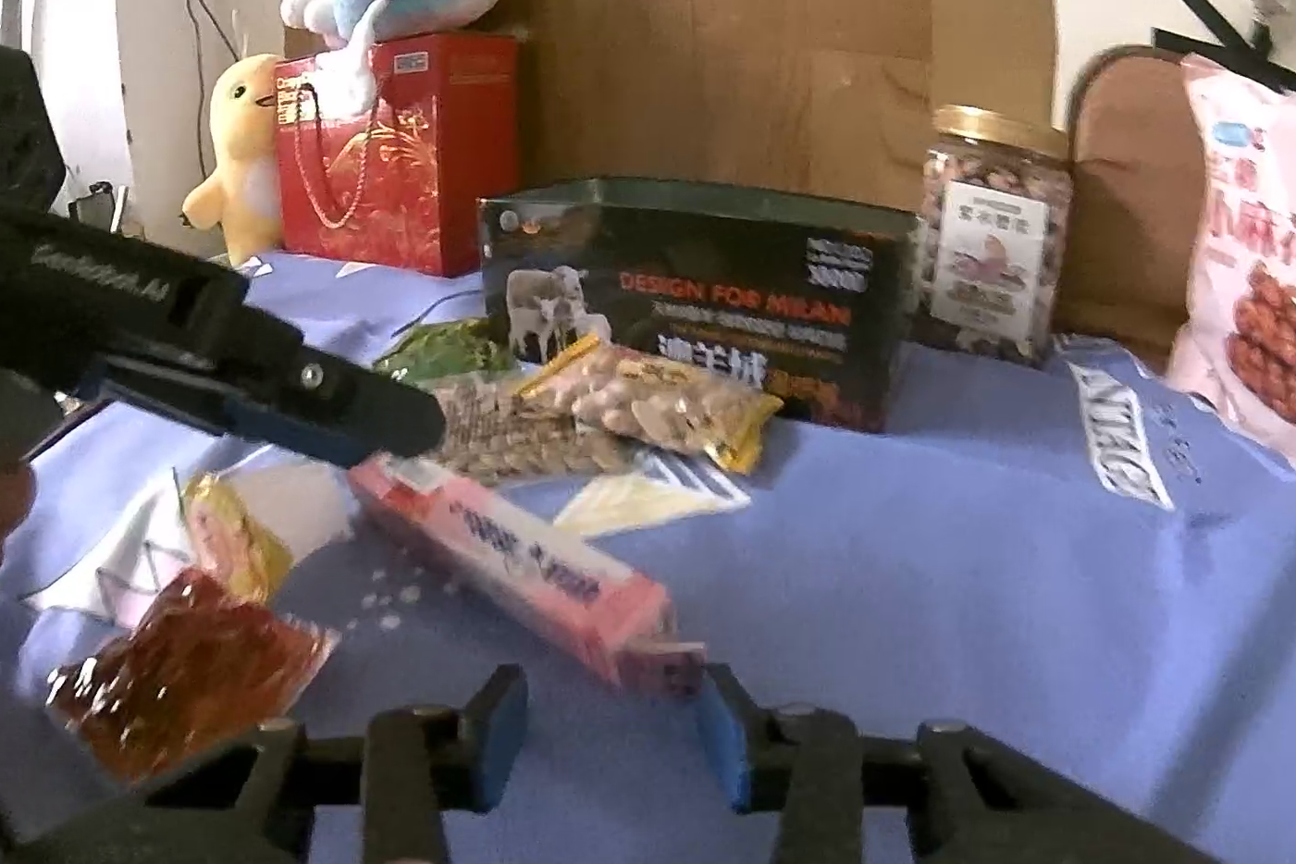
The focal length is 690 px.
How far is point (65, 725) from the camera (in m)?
0.15
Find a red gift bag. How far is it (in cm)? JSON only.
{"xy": [388, 155], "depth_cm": 46.1}
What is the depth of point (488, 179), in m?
0.50
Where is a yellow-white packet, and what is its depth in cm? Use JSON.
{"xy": [249, 525], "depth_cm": 17.9}
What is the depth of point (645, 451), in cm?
26.1
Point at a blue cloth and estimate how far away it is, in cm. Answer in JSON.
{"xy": [998, 590], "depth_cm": 18.8}
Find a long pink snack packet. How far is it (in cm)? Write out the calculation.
Location: (536, 572)
Edge pixels: (501, 608), (554, 526)
Apparent span = √((554 − 501)² + (608 − 526)²) = 98 px
Physical span ≈ 2.6 cm
Depth = focal length × physical span / apparent span = 690 × 2.6 / 98 = 18.3 cm
